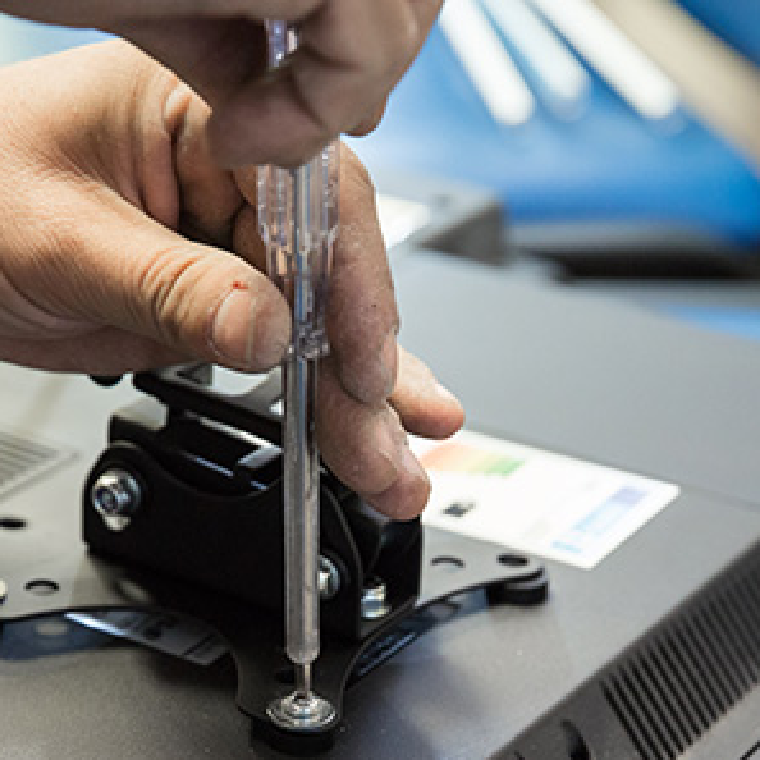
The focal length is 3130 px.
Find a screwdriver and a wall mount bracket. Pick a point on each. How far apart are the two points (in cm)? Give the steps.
Screwdriver: at (308, 298), depth ≈ 75.6 cm
Wall mount bracket: at (231, 551), depth ≈ 82.2 cm
Gap across the image ≈ 6.5 cm
Depth gap = 82.2 − 75.6 = 6.6 cm
Total distance = √(gap across the image² + depth gap²) = √(6.5² + 6.6²) = 9.3 cm
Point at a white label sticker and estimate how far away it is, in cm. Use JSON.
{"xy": [536, 497], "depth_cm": 89.2}
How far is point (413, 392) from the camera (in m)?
0.827
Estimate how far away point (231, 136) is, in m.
0.686
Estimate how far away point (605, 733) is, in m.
0.812
